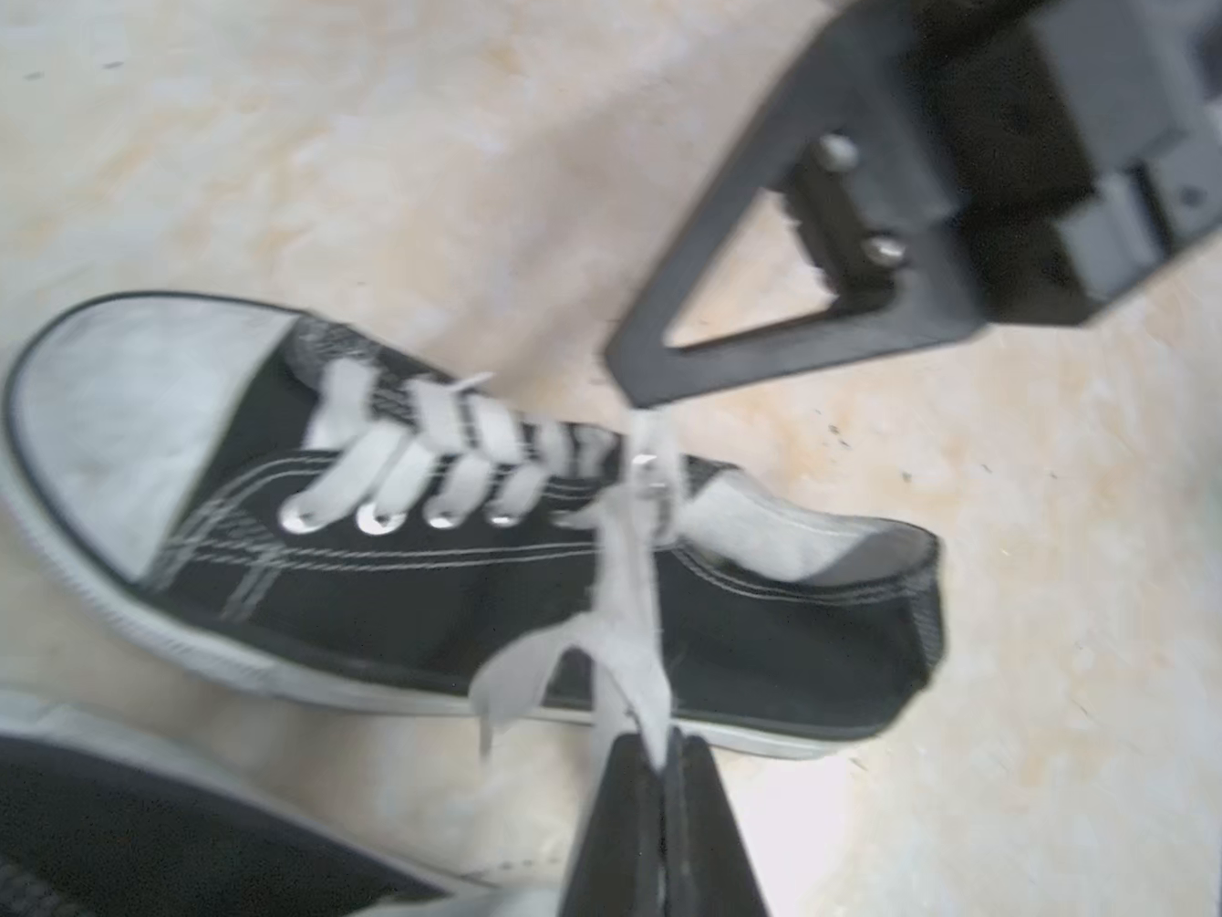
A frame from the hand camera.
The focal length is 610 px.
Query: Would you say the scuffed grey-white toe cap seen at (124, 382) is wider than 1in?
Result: Yes
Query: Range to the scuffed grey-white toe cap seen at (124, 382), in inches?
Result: Around 5.9in
